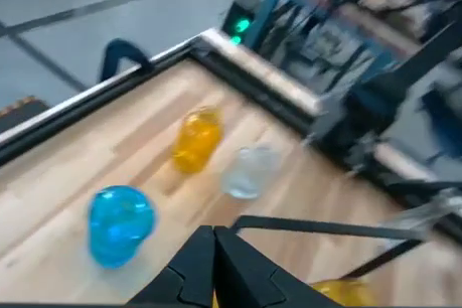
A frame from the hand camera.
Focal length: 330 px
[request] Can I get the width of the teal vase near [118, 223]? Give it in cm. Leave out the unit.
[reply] 6.7
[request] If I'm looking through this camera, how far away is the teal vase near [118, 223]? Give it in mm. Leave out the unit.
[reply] 321
